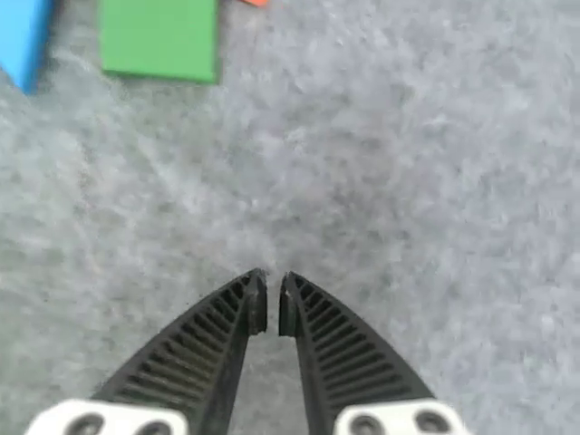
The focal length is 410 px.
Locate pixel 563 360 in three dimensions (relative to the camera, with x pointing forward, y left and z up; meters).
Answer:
(0.193, -0.125, -0.067)

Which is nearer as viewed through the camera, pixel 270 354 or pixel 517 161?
pixel 270 354

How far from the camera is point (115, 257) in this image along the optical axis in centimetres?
13.0

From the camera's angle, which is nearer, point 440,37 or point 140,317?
point 140,317

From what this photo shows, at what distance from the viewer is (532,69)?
20.3cm

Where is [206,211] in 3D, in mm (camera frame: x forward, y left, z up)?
(141, 32, 2)

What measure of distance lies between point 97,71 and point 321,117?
0.080 metres

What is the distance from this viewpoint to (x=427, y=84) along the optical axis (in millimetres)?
180

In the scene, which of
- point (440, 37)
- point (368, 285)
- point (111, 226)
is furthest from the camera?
point (440, 37)

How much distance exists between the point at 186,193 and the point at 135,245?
0.023 metres

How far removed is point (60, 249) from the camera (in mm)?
126

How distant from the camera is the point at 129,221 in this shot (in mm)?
133

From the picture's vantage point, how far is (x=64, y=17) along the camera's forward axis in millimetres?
133

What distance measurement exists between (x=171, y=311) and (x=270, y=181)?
0.056 m

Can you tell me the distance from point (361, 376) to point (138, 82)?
4.57 inches

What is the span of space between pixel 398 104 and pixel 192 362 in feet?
0.436

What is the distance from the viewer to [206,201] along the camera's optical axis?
5.57 inches

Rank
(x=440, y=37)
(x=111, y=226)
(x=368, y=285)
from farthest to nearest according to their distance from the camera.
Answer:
(x=440, y=37) → (x=368, y=285) → (x=111, y=226)

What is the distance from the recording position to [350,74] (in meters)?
0.168

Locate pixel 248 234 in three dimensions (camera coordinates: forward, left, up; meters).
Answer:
(0.145, 0.018, -0.006)

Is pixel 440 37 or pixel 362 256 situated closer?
pixel 362 256

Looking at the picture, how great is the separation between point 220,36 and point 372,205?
0.085 meters

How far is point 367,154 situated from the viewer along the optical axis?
166mm
